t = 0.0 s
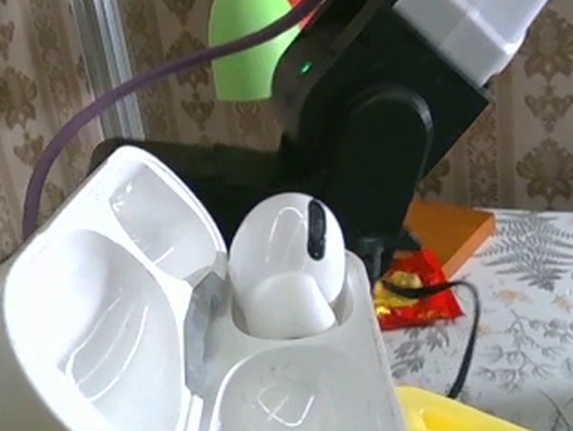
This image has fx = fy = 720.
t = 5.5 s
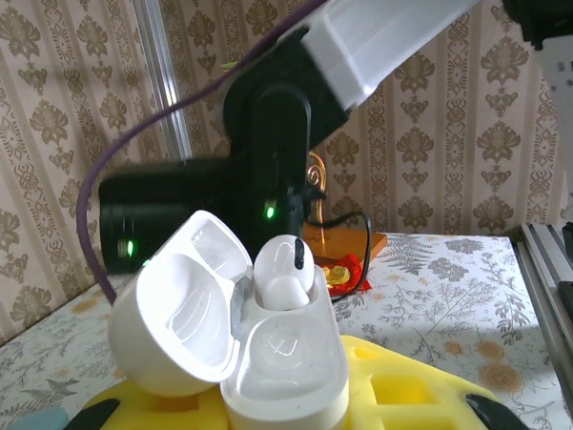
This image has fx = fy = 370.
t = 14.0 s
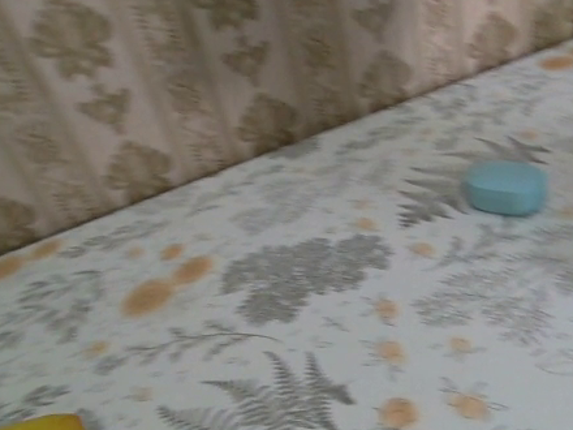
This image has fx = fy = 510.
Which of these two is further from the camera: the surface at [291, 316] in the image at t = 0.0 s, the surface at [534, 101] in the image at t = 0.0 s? the surface at [534, 101] in the image at t = 0.0 s
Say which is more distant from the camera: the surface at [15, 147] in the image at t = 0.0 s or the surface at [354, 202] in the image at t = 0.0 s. the surface at [15, 147] in the image at t = 0.0 s
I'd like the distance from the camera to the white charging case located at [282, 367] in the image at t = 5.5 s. approx. 6.0 cm
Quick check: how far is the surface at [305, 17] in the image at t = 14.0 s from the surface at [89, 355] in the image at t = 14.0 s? approx. 36.7 cm
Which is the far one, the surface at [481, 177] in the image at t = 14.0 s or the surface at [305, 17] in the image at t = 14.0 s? the surface at [305, 17] in the image at t = 14.0 s
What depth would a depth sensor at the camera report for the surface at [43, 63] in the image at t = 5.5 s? approx. 61.1 cm
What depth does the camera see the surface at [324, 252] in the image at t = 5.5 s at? approx. 65.2 cm
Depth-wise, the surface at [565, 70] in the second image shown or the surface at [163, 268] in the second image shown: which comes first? the surface at [163, 268] in the second image shown
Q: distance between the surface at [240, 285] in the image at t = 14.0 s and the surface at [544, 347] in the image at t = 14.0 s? approx. 21.6 cm
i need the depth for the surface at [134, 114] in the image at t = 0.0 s approx. 93.8 cm
